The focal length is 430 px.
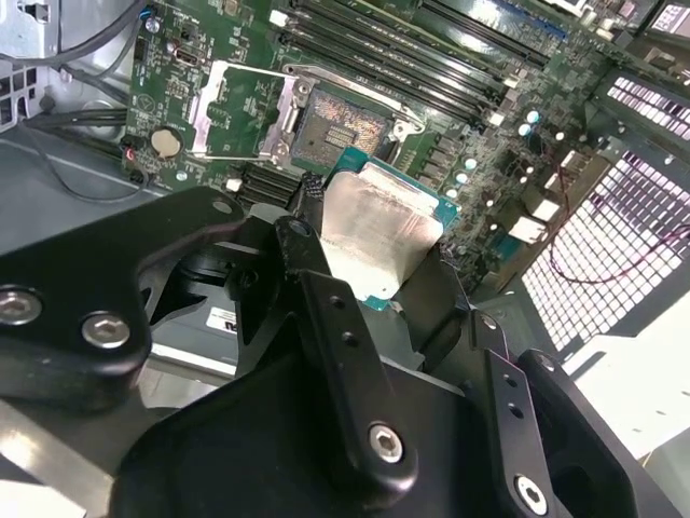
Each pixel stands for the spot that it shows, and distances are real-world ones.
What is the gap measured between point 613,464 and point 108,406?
3.77 inches

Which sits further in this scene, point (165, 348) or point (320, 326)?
point (165, 348)

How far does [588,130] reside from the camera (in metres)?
0.29

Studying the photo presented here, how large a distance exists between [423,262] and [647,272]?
0.15m

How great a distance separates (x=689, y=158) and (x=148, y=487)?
262 mm

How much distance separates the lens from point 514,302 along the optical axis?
1.023 feet

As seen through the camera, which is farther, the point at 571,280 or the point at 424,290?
the point at 571,280

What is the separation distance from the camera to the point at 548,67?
10.65 inches

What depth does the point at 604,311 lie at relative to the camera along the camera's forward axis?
0.24m

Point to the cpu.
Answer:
(380,229)

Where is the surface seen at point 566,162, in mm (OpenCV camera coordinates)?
(152, -64, 289)

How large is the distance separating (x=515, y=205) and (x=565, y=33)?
0.372 ft

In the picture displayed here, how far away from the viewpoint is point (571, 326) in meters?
0.26

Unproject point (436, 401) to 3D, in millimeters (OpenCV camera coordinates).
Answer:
(18, 28, 84)

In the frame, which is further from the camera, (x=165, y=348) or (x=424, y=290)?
(x=165, y=348)

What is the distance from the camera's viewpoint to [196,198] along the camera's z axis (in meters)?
0.10

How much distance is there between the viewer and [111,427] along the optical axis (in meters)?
0.06

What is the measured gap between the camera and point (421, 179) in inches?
12.33
